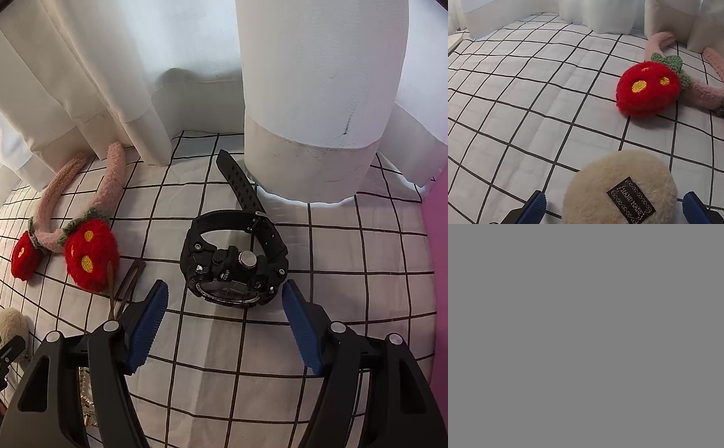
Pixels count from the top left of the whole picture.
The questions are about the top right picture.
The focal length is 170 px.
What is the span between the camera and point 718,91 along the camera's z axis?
5.87 inches

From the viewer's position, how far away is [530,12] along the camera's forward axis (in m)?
0.323

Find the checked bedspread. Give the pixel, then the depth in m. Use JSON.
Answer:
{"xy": [503, 114], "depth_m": 0.167}

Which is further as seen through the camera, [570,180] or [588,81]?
[588,81]

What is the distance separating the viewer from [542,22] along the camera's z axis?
0.296 m

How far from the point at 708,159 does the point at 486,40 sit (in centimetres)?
39.7

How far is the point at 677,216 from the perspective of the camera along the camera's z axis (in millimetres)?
105

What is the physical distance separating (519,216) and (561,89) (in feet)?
0.441

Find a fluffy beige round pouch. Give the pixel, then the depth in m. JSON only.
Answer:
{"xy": [619, 205], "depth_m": 0.078}

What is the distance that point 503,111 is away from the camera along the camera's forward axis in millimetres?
170

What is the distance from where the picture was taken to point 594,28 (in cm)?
26.2

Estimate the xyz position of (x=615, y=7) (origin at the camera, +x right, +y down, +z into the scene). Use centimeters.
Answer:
(3.6, -16.1, 22.3)

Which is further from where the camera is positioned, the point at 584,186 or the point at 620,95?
the point at 620,95

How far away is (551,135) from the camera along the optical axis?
0.498ft

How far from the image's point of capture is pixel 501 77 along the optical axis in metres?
0.203

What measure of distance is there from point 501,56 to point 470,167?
6.50 inches

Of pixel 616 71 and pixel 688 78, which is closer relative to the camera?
pixel 688 78

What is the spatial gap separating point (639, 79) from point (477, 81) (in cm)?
20.8

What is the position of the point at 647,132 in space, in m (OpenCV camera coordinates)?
(0.057, 0.018, 0.153)
